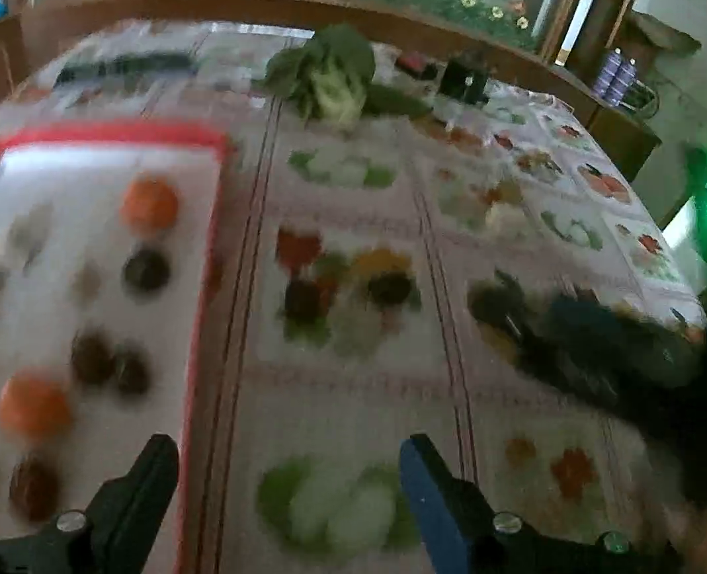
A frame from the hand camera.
Which one is more distant from the lens: the spot at pixel [457, 475] or the spot at pixel [7, 403]? The spot at pixel [457, 475].
Is the spot at pixel [477, 90] nearer the camera than the spot at pixel [486, 520], or is it the reverse? The spot at pixel [486, 520].
The spot at pixel [343, 341] or the spot at pixel [57, 493]: which one is nearer the camera? The spot at pixel [57, 493].
What's the z-distance of the spot at pixel [159, 366] from the camera? I need it in mm. Around 171 mm.
I want to know how far the spot at pixel [457, 475] is from the spot at pixel [477, 90]. I need it in mm. Around 493 mm.
How much is the distance from the spot at pixel [57, 493] to the spot at pixel [343, 341]? I need it in mm. Around 157 mm.
